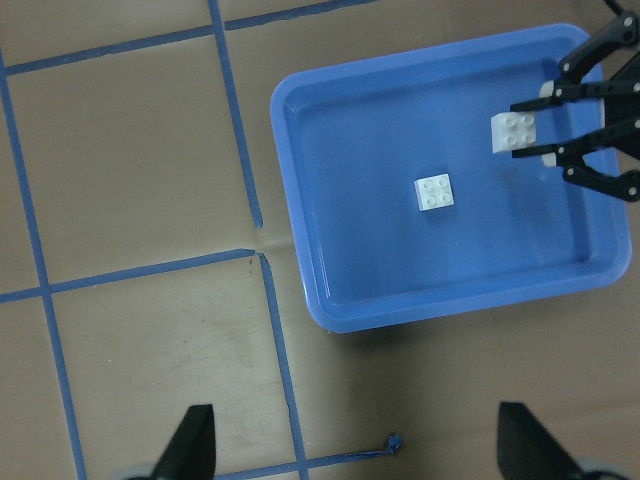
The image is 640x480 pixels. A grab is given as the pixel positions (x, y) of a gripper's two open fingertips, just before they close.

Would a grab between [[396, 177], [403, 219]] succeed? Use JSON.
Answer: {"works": false, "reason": "misses"}

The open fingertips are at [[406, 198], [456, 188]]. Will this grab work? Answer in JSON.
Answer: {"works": true}

